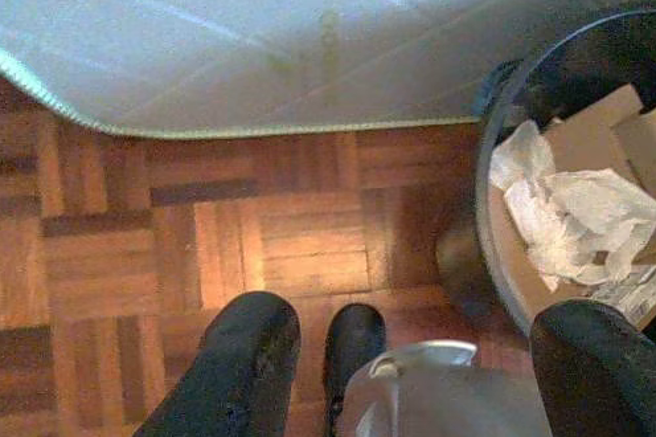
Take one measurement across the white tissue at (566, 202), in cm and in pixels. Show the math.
Physical span ≈ 10.3 cm
Opposite edges: (531, 261), (586, 171)
Span in pixels = √((586 − 531)² + (261 − 171)²) = 105 px
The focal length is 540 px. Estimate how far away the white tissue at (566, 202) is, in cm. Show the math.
Depth = focal length × physical span / span in pixels = 540 × 10.3 / 105 = 53.0 cm
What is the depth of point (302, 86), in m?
0.551
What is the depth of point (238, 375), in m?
0.072
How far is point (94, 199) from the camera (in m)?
0.629
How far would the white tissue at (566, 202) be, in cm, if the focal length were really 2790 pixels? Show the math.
Depth = focal length × physical span / span in pixels = 2790 × 10.3 / 105 = 273.7 cm
